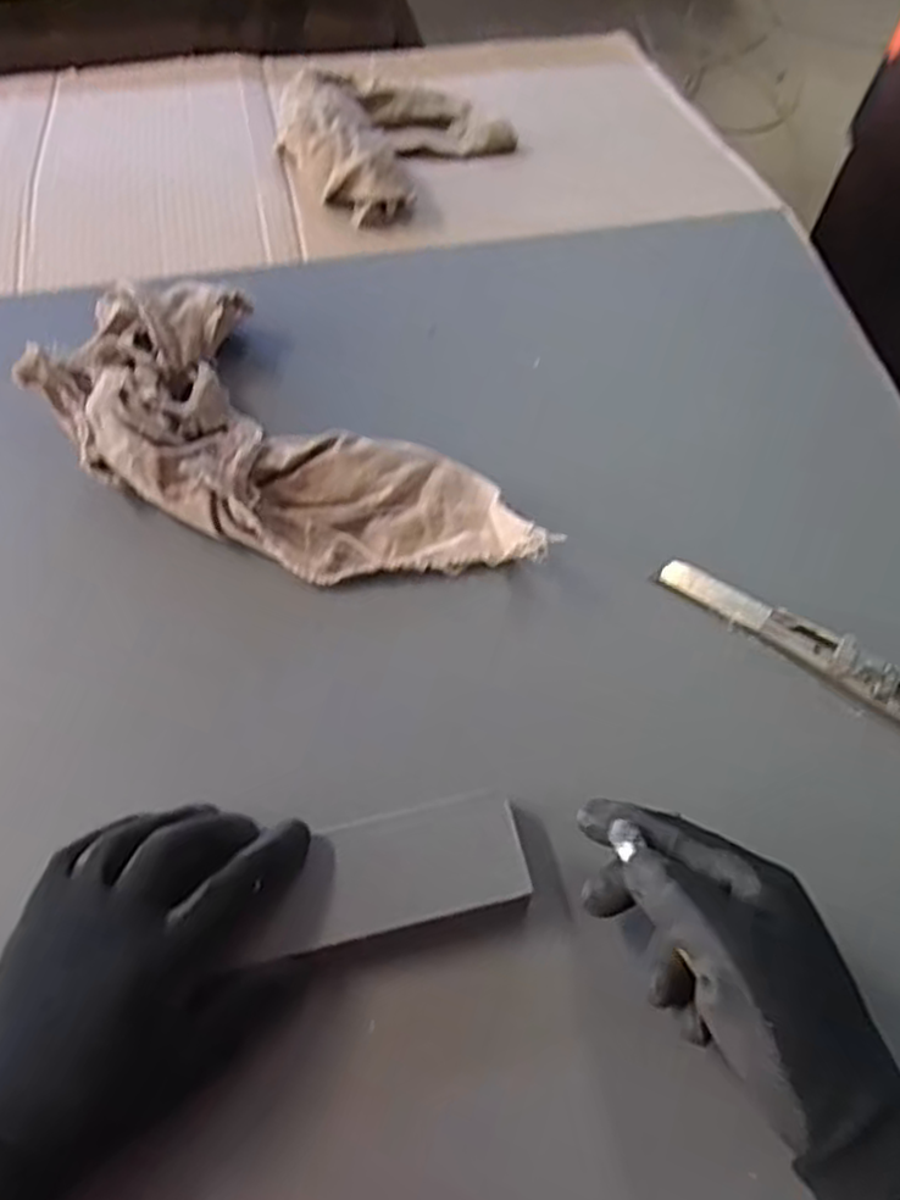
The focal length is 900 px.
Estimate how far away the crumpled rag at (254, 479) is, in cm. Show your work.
Edge pixels: (118, 286), (490, 567)
Actual span ≈ 26.2 cm
Span in pixels = √((490 − 118)² + (567 − 286)²) = 466 px
Depth = focal length × actual span / span in pixels = 900 × 26.2 / 466 = 50.6 cm
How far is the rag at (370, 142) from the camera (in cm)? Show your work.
Edge pixels: (278, 105), (517, 148)
Actual span ≈ 19.1 cm
Span in pixels = √((517 − 278)² + (148 − 105)²) = 243 px
Depth = focal length × actual span / span in pixels = 900 × 19.1 / 243 = 70.7 cm
